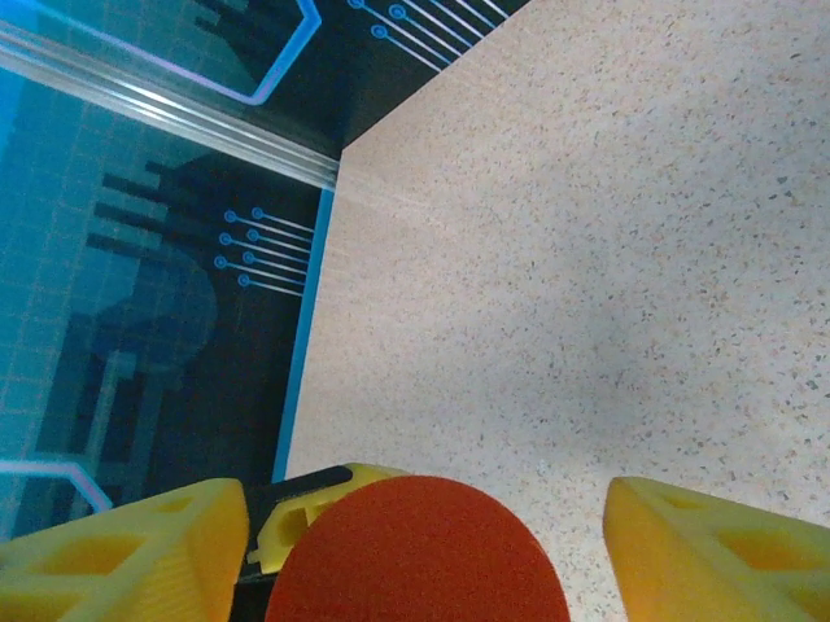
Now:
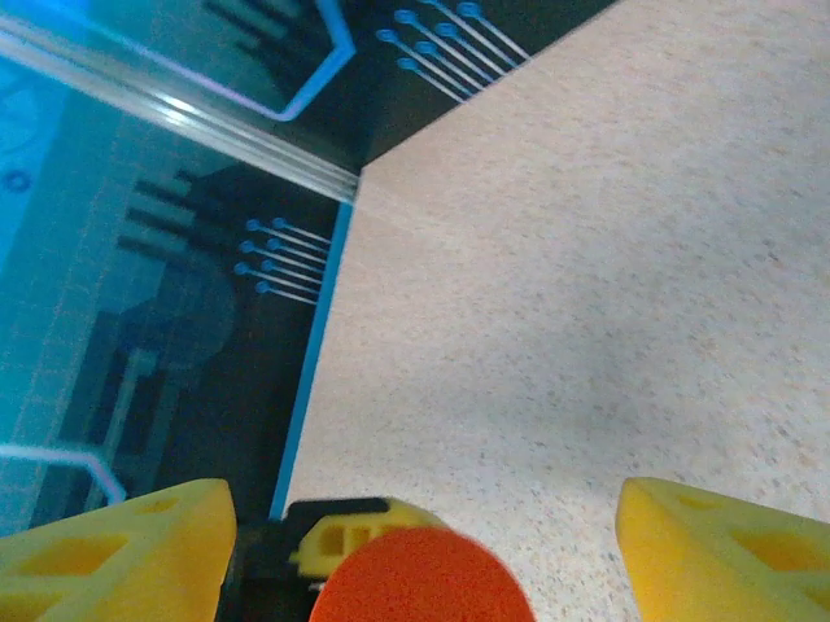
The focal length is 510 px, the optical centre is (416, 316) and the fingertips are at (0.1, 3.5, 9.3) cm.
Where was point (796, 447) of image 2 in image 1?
[829, 401]
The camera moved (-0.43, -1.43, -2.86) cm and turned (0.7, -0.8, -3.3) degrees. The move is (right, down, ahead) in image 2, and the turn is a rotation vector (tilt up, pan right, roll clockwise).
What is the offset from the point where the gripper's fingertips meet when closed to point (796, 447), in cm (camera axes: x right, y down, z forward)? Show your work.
In image 1: (829, 401)
Lens distortion: small
Corrected for the turn = (829, 401) rotated by (-0.7, 0.8, 3.3) degrees = (836, 433)
Parallax in x = 836 - 796 = 40 px
Pixels from centre = 836 - 416 = 420 px
Depth = (focal length × move right - pixels from centre × move ahead) / parallax = (510 × (-0.43) - 420 × (-2.86)) / 40 = (-219.3 - (-1201.2)) / 40 = 981.9 / 40 = 24.5 cm
Right of the camera ≈ 18.5 cm
Down from the camera ≈ 6.4 cm
From the fingertips = (right, down, depth) - fingertips = (18.5, 6.4, 24.5) - (0.1, 3.5, 9.3) = (18.4, 2.9, 15.2) cm
Would the fingertips close on that exact spot? no
